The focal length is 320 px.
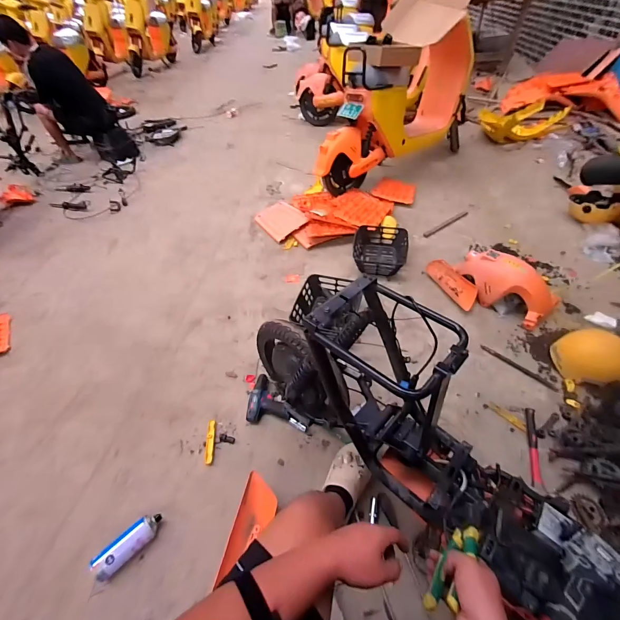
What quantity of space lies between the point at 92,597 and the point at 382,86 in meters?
2.62

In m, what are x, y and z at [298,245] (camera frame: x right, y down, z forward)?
(-0.074, -0.402, 1.998)

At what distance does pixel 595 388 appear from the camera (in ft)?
4.25

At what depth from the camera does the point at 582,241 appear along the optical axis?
2.11 meters

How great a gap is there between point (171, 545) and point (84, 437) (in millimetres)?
532

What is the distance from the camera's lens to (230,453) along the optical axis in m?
1.11

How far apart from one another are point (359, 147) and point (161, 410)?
197.5cm

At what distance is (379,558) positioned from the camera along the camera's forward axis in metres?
0.44

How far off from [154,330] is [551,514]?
1.54 meters

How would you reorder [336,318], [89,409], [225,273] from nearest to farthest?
[336,318], [89,409], [225,273]

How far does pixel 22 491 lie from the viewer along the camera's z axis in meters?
1.06

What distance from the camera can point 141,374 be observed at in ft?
4.49

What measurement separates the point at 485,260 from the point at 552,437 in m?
0.79

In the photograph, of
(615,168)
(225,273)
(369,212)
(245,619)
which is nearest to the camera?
(245,619)

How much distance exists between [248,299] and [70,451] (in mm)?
958

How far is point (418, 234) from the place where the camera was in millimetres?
2053

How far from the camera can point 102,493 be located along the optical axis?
1.04 meters

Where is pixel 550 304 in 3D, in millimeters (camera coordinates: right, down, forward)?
(1144, -24, 1526)

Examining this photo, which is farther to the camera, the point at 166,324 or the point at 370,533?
the point at 166,324

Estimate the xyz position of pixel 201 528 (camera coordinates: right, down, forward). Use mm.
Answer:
(-327, 659, 969)

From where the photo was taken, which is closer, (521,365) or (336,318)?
(336,318)

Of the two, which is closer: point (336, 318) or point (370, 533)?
point (370, 533)

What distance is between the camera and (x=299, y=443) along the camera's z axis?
44.14 inches
